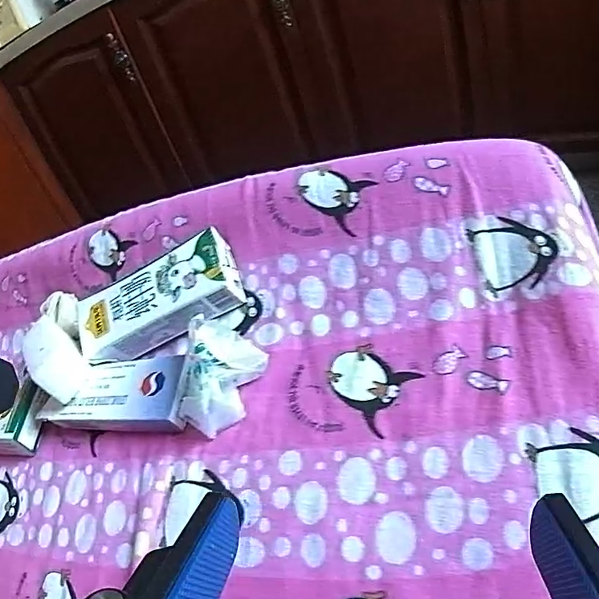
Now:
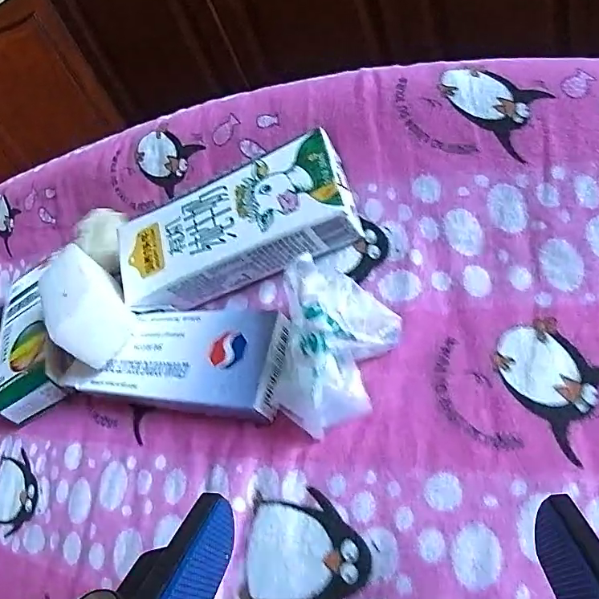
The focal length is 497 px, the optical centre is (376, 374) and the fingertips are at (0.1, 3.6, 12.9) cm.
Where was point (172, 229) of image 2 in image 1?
[114, 303]
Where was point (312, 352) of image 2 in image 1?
[199, 375]
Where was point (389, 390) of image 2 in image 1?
[259, 403]
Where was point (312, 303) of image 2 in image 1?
[199, 343]
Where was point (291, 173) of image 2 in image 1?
[191, 260]
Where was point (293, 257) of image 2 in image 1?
[193, 317]
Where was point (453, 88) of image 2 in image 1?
[305, 187]
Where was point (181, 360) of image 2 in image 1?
[122, 393]
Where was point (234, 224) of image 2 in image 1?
[155, 298]
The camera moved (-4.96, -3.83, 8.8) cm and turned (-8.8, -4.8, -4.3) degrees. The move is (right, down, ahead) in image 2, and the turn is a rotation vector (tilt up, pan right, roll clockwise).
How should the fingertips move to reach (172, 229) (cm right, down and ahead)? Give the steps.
Same point in image 1: (114, 303)
Lens distortion: significant, but it mostly cancels in the depth
With the camera's turn undone = (114, 303) rotated by (8.8, 4.8, 4.3) degrees = (165, 209)
Shift in y = 209 - 229 = -20 px
Pixels from centre = 209 - 374 = -165 px
Depth = (focal length * move down - pixels from centre * move ahead) / shift = (497 * (-3.83) - (-165) * 8.8) / (-20) = (-1903.51 - (-1452)) / (-20) = -451.51 / (-20) = 22.6 cm
Right of the camera: about -10.2 cm
Down from the camera: about -7.3 cm
Offset = (right, down, depth) - fingertips = (-10.2, -7.3, 22.6) - (0.1, 3.6, 12.9) = (-10.3, -10.9, 9.7) cm
If I closed now, would that point be between the fingertips? no
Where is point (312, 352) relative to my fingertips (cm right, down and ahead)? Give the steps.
Same point in image 1: (199, 375)
Lens distortion: too large to triangulate
Depth by eye: about 16.9 cm
Right of the camera = (x - centre x) * depth / focal length = (312 - 376) * 16.9 / 497 = -2.2 cm
Down from the camera = (y - centre y) * depth / focal length = (352 - 374) * 16.9 / 497 = -0.7 cm
Offset = (right, down, depth) - fingertips = (-2.2, -0.7, 16.9) - (0.1, 3.6, 12.9) = (-2.3, -4.3, 4.0) cm
If I closed now, would that point be between the fingertips? no
